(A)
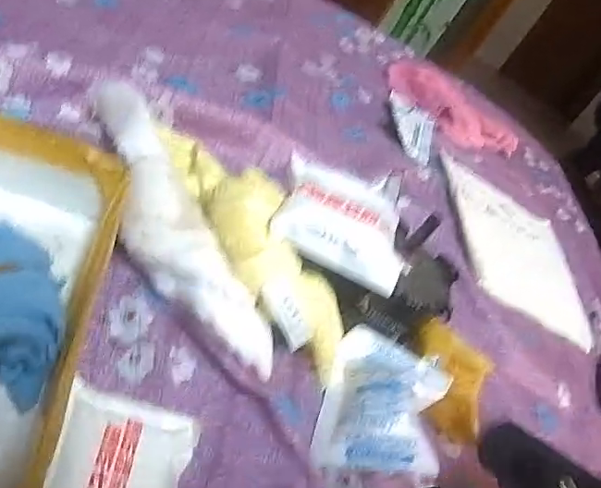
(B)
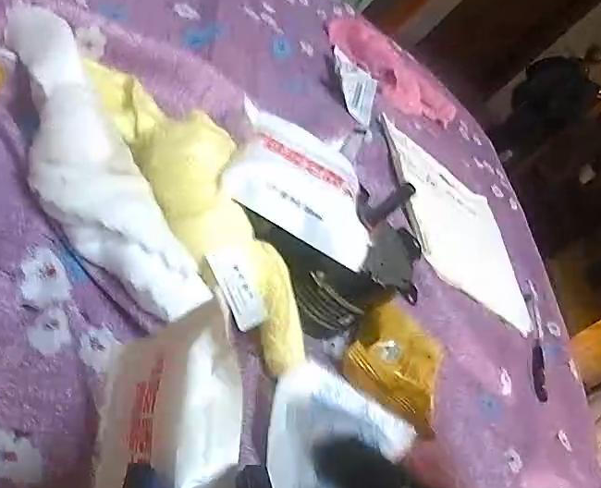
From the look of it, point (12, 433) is 16.1 cm from the camera.
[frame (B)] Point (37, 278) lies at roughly 20.3 cm from the camera.
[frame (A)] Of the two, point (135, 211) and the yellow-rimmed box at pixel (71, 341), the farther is point (135, 211).
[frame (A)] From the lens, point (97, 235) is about 27.1 cm away.
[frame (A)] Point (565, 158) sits 335.0 cm from the camera.
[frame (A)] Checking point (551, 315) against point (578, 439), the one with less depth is point (578, 439).
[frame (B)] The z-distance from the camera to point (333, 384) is 24.6 cm.
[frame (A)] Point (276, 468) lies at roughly 25.2 cm from the camera.
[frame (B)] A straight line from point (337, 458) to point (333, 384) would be 4.6 cm long.
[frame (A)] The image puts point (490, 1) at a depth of 132.7 cm.
